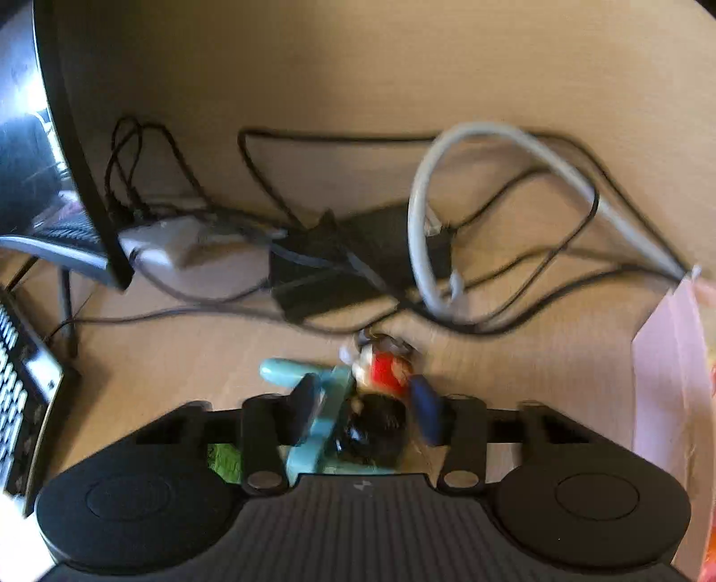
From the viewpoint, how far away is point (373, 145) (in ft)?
0.649

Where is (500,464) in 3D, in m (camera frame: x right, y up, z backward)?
(0.059, -0.070, -0.126)

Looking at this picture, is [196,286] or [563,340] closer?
[563,340]

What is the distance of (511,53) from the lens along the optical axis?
0.414 feet

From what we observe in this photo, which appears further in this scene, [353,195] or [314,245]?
[353,195]

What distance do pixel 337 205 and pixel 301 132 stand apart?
6.2cm

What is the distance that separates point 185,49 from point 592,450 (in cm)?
30.9

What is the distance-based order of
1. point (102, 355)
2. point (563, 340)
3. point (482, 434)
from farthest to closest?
point (102, 355)
point (563, 340)
point (482, 434)

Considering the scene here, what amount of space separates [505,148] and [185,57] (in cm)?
23.7

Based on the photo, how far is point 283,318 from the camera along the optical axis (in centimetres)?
21.7

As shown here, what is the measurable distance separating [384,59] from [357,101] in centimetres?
3.3

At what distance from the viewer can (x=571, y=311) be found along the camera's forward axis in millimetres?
191

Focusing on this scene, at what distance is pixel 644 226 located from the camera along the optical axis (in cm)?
15.7

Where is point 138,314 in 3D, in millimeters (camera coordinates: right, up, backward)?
(-193, -8, -237)

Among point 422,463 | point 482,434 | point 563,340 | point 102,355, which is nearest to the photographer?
point 482,434

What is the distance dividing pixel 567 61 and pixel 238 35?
201 millimetres

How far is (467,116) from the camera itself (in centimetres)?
16.4

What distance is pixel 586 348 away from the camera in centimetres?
17.3

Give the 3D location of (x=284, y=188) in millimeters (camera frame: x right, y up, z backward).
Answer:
(-63, 90, -243)

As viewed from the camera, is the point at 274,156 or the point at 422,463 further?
the point at 274,156

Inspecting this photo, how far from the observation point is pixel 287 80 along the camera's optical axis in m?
0.177

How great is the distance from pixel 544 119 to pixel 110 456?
0.753ft

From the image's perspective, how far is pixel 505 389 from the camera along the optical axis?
0.167 meters
